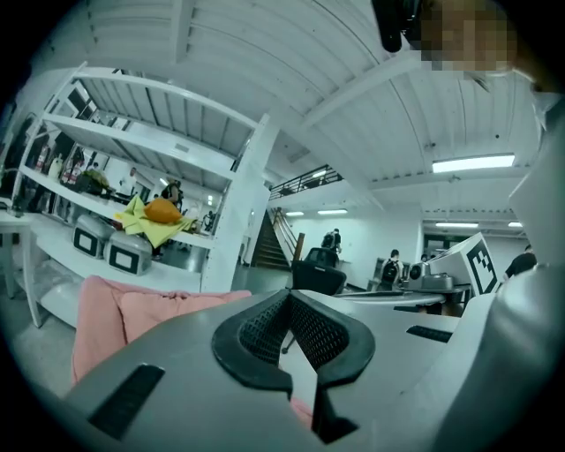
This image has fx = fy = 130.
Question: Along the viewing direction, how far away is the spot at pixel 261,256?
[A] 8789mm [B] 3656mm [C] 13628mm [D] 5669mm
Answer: B

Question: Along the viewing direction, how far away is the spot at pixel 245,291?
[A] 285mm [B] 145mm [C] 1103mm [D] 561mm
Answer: D

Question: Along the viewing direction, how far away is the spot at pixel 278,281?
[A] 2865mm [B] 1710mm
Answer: A

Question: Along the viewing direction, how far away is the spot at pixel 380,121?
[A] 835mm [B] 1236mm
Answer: B

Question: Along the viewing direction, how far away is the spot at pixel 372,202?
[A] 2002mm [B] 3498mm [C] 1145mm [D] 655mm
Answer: B

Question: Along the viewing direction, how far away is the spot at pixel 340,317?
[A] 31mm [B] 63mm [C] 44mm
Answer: B

